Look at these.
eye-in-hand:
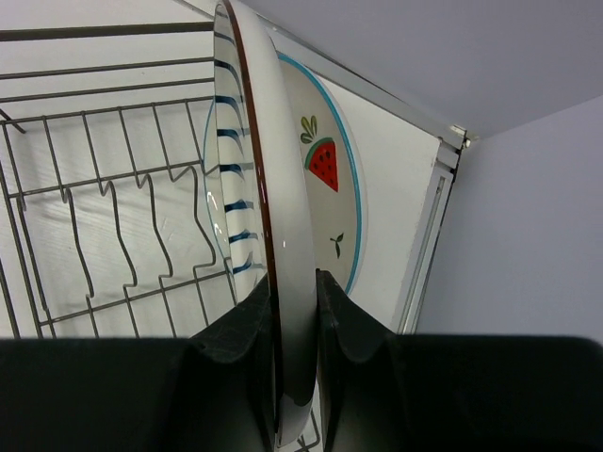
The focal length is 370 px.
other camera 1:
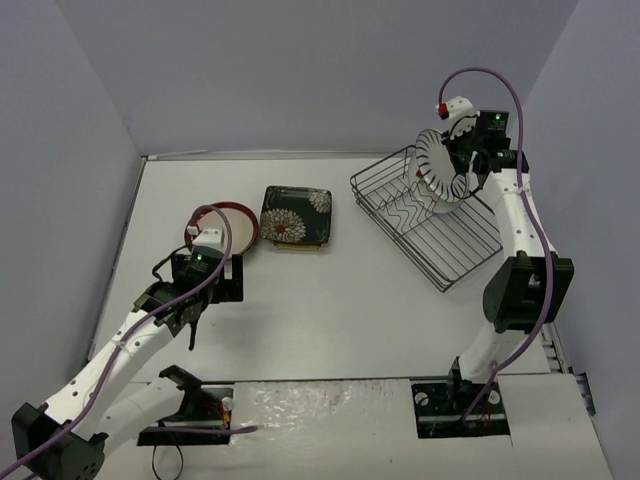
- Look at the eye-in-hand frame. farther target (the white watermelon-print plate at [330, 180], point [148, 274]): point [148, 274]
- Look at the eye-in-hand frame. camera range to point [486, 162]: 48 cm
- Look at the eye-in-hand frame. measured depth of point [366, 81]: 46 cm
